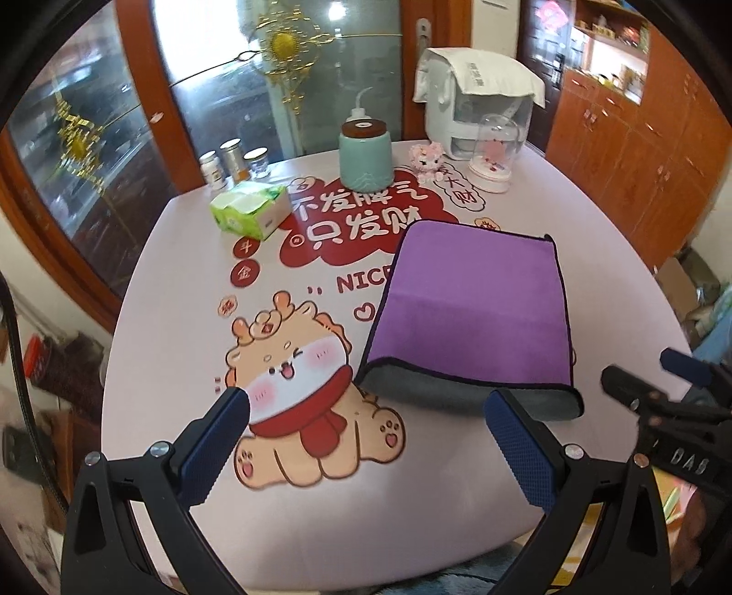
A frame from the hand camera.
What distance is there between the spot at pixel <446, 120> and the spot at pixel <255, 381>? Report lengths in centimeters. Return JSON.
=> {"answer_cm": 66.0}
The spot at pixel <586, 418> and the spot at pixel <331, 171>: which is further from the camera? Return JSON.
=> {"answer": "spot at pixel <331, 171>"}
Need the closer of the spot at pixel <408, 118> and the spot at pixel <446, 120> to the camera. Return JSON.
=> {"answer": "spot at pixel <446, 120>"}
does the spot at pixel <467, 290> sit closer to the lens than the spot at pixel <255, 381> does
Return JSON.
=> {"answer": false}
Guess how far the spot at pixel <320, 311> is from the lens. Report lengths in centimeters. Return JSON.
=> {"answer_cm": 39.3}
